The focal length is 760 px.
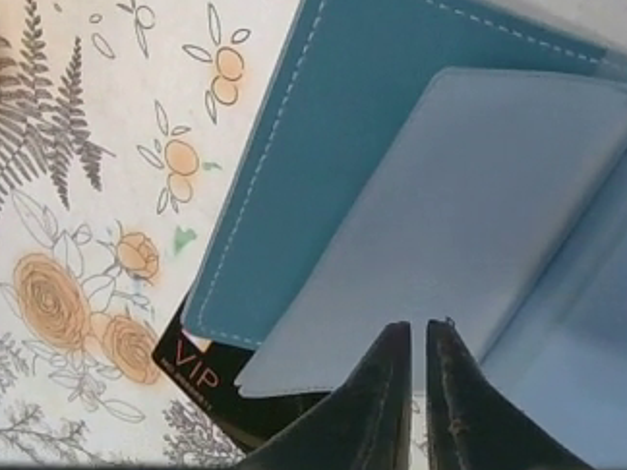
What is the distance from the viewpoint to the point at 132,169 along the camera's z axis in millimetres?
251

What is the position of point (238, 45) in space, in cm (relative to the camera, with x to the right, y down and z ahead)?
(-2.0, -5.2, 21.2)

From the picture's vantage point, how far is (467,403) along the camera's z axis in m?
0.099

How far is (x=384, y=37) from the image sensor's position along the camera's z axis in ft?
0.442

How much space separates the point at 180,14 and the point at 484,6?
0.366ft

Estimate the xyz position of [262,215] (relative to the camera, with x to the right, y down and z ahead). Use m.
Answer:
(-0.010, -0.004, 0.160)

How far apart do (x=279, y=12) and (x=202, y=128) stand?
1.80 inches

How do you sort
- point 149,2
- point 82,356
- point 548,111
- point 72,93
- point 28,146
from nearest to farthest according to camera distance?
point 548,111
point 149,2
point 72,93
point 28,146
point 82,356

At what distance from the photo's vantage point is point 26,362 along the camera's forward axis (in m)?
0.325

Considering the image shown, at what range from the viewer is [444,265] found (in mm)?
165

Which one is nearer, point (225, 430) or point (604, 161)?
point (604, 161)

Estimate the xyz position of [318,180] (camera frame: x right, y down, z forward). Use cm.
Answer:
(0.1, -1.1, 15.3)

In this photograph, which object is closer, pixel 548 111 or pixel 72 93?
pixel 548 111

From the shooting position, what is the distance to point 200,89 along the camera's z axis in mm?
225

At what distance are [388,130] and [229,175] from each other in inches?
3.63

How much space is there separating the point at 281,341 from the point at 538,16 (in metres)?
0.094

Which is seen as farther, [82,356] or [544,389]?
[82,356]

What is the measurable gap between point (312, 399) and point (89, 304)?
0.318 feet

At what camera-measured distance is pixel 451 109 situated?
14.0 cm

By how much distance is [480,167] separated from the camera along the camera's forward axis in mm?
149

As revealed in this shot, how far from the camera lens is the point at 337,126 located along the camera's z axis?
0.146 meters

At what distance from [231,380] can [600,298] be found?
0.135m

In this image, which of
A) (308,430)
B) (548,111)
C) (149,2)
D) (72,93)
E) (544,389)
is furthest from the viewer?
(72,93)
